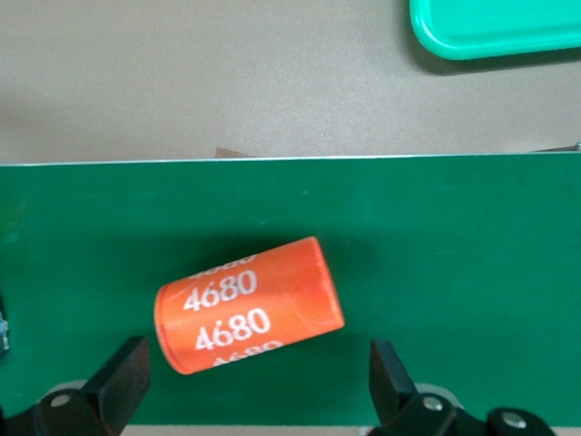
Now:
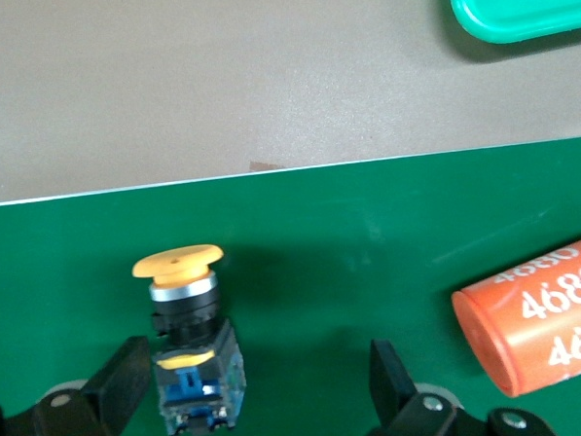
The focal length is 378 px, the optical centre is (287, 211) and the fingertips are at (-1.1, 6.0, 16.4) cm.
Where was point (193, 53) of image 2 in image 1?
[170, 39]
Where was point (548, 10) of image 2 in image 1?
[500, 32]
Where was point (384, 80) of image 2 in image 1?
[347, 82]
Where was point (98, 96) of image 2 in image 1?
[78, 72]
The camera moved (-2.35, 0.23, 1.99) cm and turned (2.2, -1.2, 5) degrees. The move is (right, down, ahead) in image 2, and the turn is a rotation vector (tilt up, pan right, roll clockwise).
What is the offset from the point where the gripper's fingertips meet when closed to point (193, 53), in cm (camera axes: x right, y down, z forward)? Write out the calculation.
Match in image 1: (170, 39)
Lens distortion: small
Without the rotation = (170, 39) rotated by (-2.2, 1.2, -5) degrees = (167, 67)
Disparity in x = 167 - 193 = -26 px
Pixels from centre = 167 - 287 = -120 px
Depth = (focal length * move right - pixels from centre * move ahead) / disparity = (378 * (-2.35) - (-120) * 1.99) / (-26) = (-888.3 - (-238.8)) / (-26) = -649.5 / (-26) = 25.0 cm
Right of the camera ≈ -6.3 cm
Down from the camera ≈ -10.6 cm
From the fingertips = (right, down, depth) - fingertips = (-6.3, -10.6, 25.0) - (-1.1, 6.0, 16.4) = (-5.2, -16.6, 8.6) cm
Would closing now pinch that exact spot? no
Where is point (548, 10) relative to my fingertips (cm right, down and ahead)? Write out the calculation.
Match in image 1: (500, 32)
Lens distortion: small
Without the rotation = (500, 32) rotated by (-2.2, 1.2, -5) degrees = (491, 30)
Disparity in x = 491 - 548 = -57 px
Pixels from centre = 491 - 287 = 204 px
Depth = (focal length * move right - pixels from centre * move ahead) / disparity = (378 * (-2.35) - 204 * 1.99) / (-57) = (-888.3 - 405.96) / (-57) = -1294.26 / (-57) = 22.7 cm
Right of the camera ≈ 15.9 cm
Down from the camera ≈ -12.3 cm
From the fingertips = (right, down, depth) - fingertips = (15.9, -12.3, 22.7) - (-1.1, 6.0, 16.4) = (17.0, -18.3, 6.3) cm
Would closing now pinch that exact spot? no
